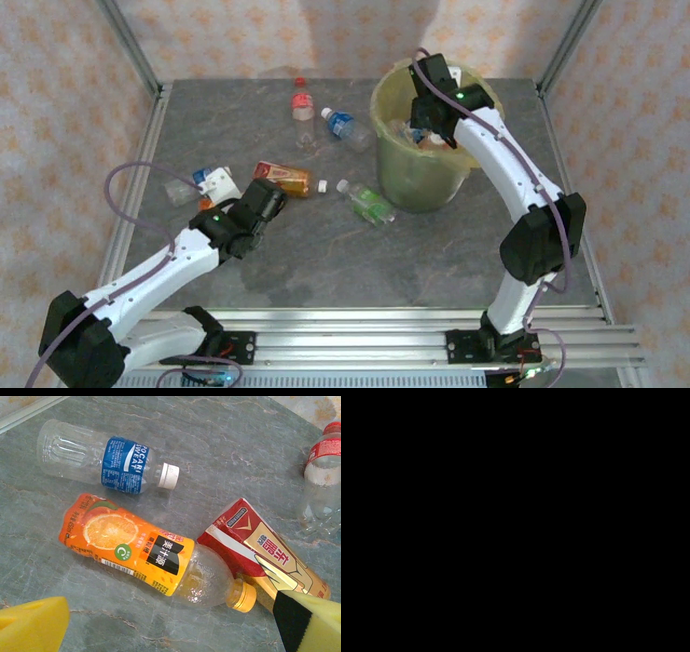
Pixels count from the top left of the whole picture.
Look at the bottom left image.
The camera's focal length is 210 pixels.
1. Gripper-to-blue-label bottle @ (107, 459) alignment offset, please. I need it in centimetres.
To aim the arm at the blue-label bottle @ (107, 459), jog it 7.1 cm left and 3.6 cm up.
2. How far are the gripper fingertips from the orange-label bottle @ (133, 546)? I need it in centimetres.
The orange-label bottle @ (133, 546) lies roughly 10.7 cm from the fingertips.
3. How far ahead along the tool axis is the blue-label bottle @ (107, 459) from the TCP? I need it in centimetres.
The along-axis distance from the fingertips to the blue-label bottle @ (107, 459) works out to 16.9 cm.
